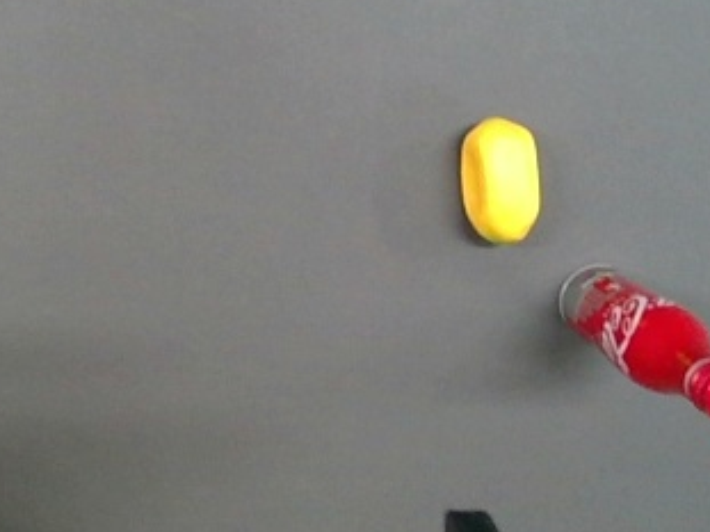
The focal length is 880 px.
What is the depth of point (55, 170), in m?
0.600
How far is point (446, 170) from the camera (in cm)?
59.8
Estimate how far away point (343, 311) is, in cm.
61.8
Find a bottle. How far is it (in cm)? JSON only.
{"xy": [654, 339], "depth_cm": 48.5}
